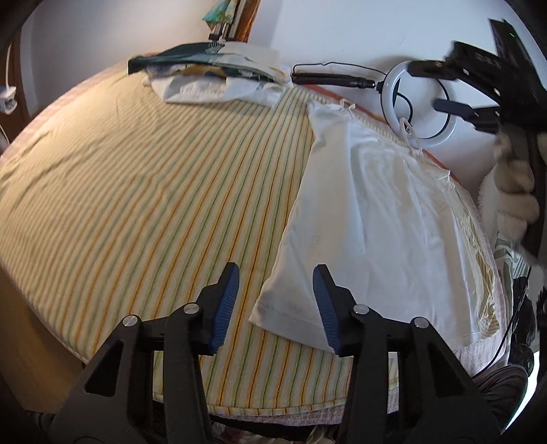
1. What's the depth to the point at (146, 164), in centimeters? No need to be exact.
17
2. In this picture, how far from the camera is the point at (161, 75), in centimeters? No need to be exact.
23
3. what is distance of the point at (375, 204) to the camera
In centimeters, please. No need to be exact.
23
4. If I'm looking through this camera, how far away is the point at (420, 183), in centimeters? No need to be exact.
33
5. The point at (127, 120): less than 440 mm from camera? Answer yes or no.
yes
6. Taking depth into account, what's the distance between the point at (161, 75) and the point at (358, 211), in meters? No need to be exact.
0.34
